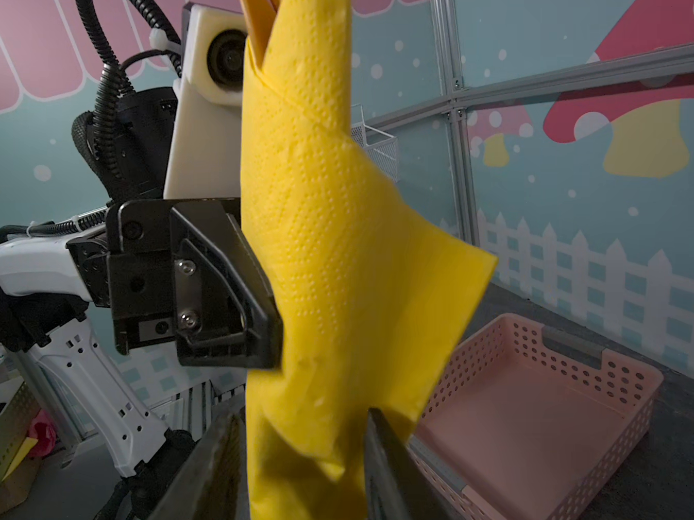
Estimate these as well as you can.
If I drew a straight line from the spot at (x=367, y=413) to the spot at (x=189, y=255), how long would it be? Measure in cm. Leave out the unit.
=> 8.4
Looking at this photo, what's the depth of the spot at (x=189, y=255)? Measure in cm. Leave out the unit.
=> 12.8
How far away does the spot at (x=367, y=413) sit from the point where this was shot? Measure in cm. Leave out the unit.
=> 9.6
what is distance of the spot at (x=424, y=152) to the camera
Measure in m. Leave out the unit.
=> 0.853
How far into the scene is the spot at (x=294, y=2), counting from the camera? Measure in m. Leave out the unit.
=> 0.070
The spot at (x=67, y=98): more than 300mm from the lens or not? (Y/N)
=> Y
